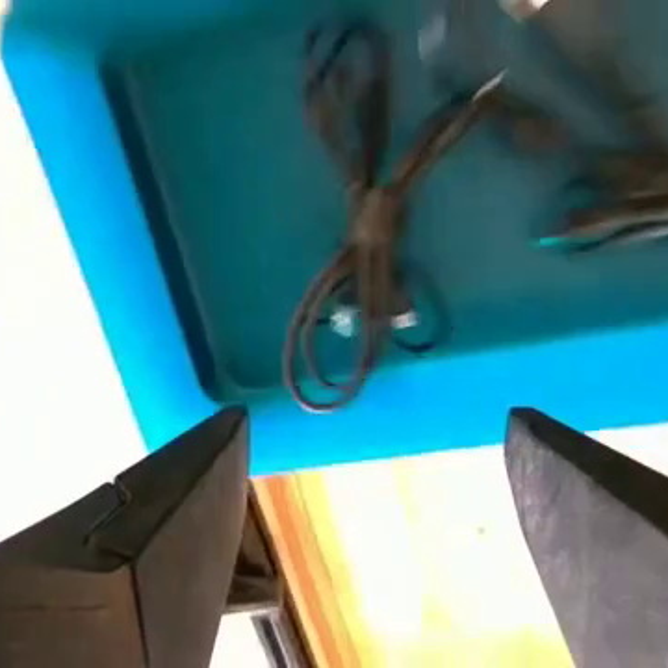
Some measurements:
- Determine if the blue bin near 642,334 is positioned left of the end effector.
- No.
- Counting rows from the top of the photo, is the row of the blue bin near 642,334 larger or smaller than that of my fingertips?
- Smaller.
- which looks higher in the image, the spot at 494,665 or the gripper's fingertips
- The gripper's fingertips.
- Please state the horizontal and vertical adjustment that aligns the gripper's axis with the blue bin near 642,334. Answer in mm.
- Right: 112 mm and down: 25 mm.
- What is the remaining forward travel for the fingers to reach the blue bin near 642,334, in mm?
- 130 mm.
